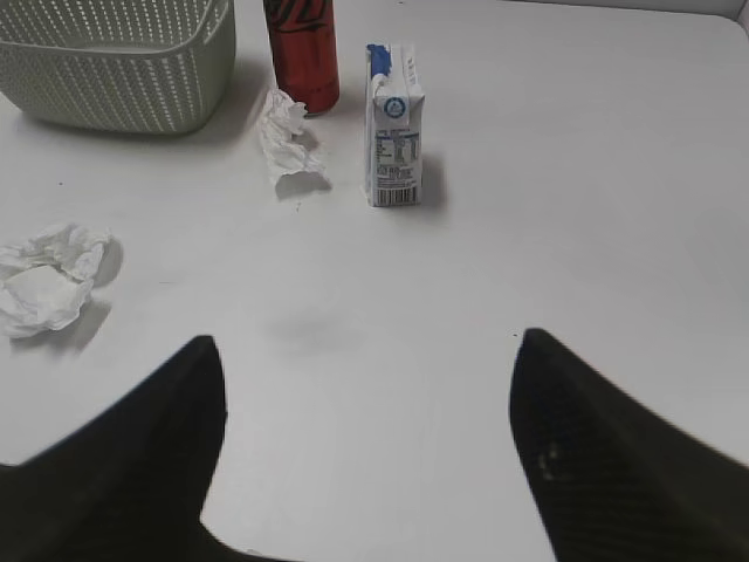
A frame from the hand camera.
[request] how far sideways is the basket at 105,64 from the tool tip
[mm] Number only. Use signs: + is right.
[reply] -192
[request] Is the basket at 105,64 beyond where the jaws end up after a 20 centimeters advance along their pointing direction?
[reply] yep
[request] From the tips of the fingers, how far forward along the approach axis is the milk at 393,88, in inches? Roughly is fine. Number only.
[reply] 12
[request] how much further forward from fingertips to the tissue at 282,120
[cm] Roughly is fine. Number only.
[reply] 38
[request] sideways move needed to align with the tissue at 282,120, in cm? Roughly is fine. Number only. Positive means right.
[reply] -7
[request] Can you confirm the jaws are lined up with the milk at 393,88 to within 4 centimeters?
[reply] yep
